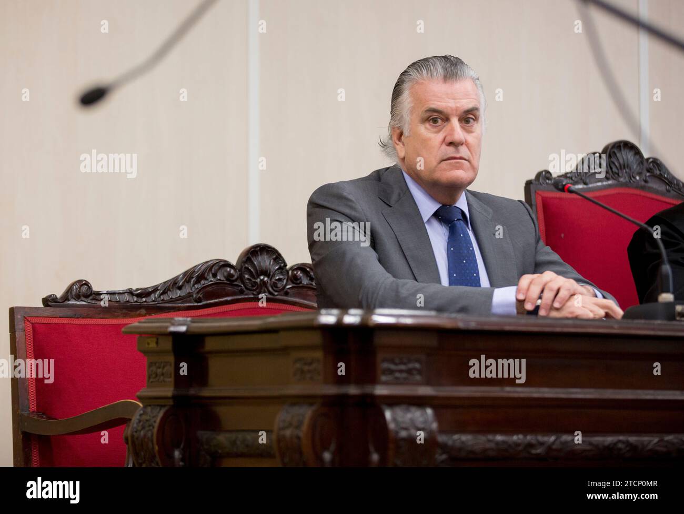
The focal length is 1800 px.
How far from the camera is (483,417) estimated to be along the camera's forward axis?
2848 mm

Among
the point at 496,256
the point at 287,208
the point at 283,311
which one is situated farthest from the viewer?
the point at 287,208

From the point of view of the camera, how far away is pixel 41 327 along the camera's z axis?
535 centimetres

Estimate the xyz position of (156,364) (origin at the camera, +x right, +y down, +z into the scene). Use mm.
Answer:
(-348, 200, 3355)

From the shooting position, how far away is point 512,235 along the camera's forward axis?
5.17m

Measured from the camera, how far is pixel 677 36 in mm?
8547

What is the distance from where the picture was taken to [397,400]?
2.64m

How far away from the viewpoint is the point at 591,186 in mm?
6492

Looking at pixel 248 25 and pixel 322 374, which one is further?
pixel 248 25

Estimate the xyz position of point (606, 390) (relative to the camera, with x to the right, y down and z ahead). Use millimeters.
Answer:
(447, 225, 3033)

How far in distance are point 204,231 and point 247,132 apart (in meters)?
0.43

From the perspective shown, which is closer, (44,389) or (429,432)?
(429,432)

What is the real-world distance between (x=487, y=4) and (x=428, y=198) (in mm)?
3151

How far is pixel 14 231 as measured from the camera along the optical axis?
21.2 ft

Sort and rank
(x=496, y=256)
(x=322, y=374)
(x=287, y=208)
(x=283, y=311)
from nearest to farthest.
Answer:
(x=322, y=374)
(x=496, y=256)
(x=283, y=311)
(x=287, y=208)

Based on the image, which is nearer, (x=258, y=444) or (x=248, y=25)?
(x=258, y=444)

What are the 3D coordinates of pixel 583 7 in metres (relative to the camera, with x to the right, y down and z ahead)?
(1.11, -1.14, 8.25)

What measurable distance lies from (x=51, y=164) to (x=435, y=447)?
410 centimetres

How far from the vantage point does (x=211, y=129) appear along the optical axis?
22.8 feet

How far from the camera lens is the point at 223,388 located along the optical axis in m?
3.11

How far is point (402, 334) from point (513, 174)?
17.2 feet

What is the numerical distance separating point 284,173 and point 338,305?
2768 millimetres

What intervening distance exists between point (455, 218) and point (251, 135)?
2.25 meters
